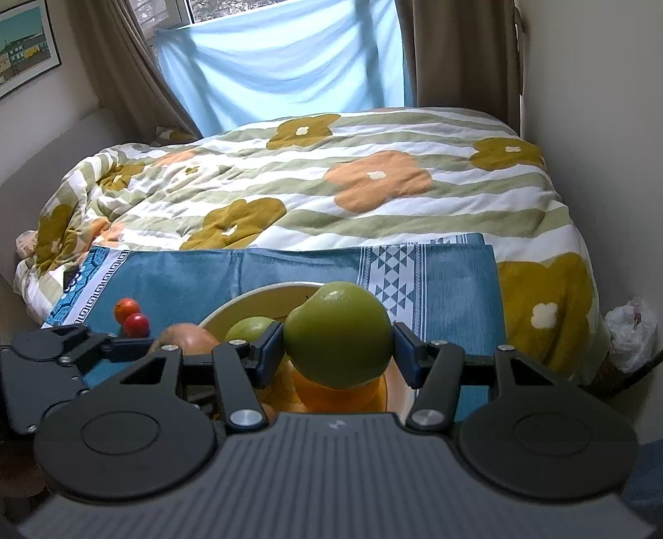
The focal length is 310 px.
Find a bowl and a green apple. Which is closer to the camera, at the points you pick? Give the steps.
Bowl: pixel (274, 302), depth ≈ 28.0 cm
Green apple: pixel (339, 341), depth ≈ 11.5 cm
Compare the depths: 11.5 < 28.0
Closer: green apple
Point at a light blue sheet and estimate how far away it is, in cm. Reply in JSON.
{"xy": [295, 57], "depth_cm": 126.8}
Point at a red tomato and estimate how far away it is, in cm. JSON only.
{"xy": [127, 306], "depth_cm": 30.9}
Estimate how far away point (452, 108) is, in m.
1.079
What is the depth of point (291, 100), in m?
1.430
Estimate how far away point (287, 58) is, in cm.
127.6
